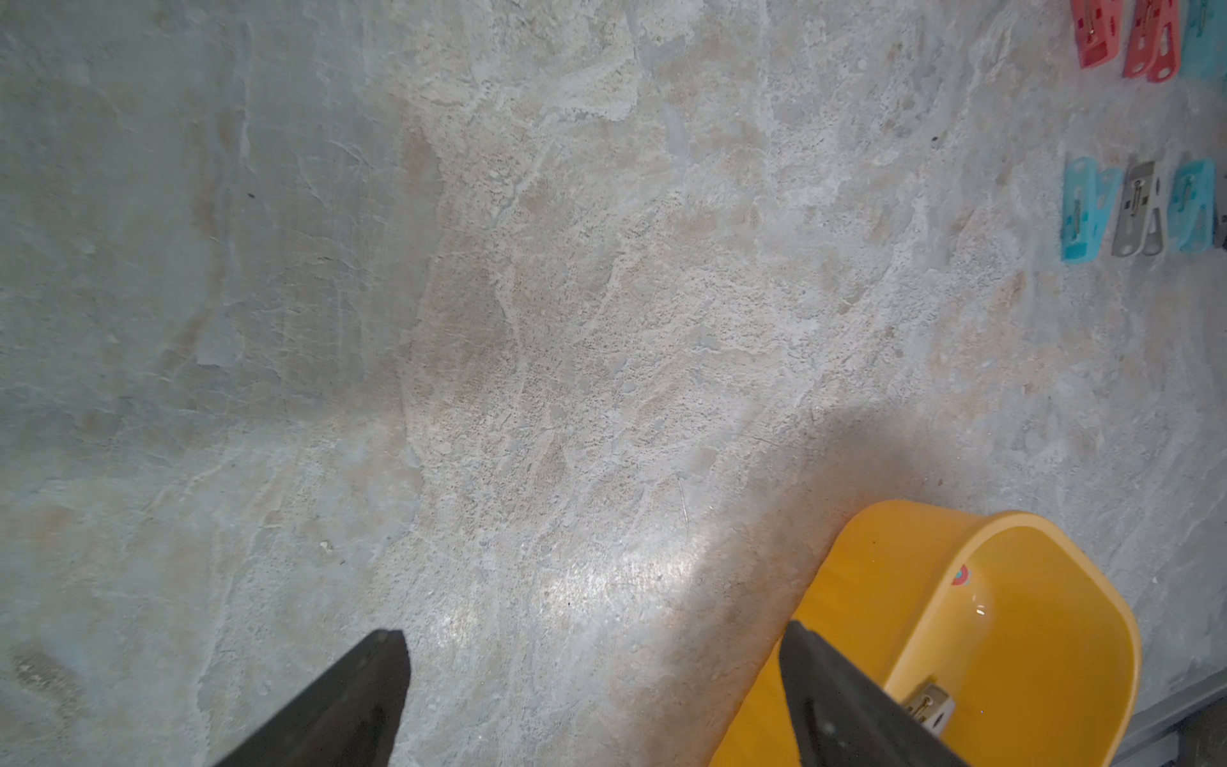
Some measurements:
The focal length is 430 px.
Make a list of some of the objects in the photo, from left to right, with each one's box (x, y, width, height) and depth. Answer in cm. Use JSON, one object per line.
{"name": "yellow plastic bin", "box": [711, 500, 430, 267], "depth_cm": 24.1}
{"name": "blue clothespin", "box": [1061, 157, 62, 106], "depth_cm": 27.2}

